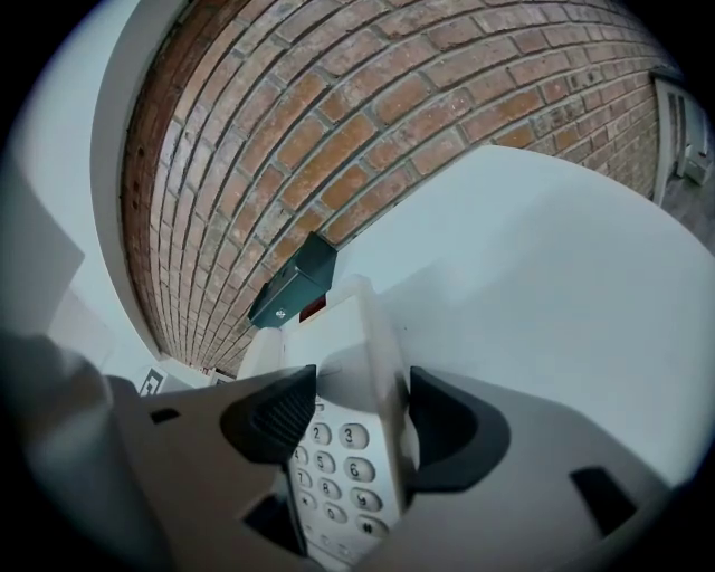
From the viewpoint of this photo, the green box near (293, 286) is 30 cm away.
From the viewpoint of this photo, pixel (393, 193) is 31 cm away.
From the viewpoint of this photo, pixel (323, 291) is 31 cm away.
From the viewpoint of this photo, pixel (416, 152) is 26 cm away.
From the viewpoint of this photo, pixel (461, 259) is 17 cm away.
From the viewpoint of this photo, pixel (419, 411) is 7 cm away.
